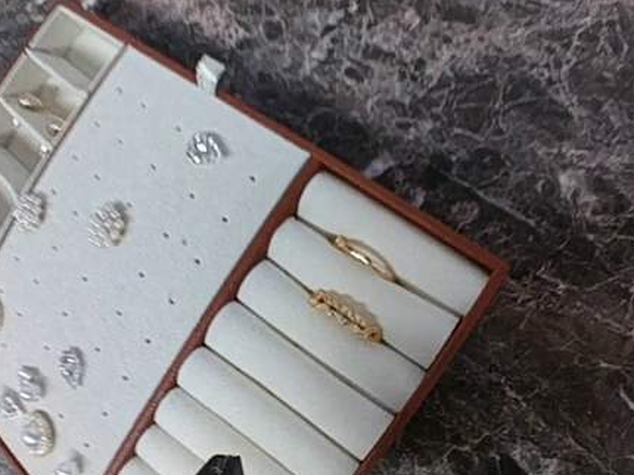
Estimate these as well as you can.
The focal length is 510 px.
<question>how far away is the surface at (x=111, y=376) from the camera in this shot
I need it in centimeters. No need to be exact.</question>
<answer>I'd estimate 15 cm.</answer>
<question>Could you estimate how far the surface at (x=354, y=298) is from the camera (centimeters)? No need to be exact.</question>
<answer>Roughly 13 cm from the viewpoint.</answer>
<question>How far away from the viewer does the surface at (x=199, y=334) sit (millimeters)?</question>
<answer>Estimated at 141 mm.</answer>
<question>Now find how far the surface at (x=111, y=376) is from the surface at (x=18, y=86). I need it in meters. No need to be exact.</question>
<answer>Around 0.14 m.</answer>
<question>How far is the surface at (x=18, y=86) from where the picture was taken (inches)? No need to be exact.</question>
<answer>8 in.</answer>
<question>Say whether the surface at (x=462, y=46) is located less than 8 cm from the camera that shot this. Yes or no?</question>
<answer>no</answer>
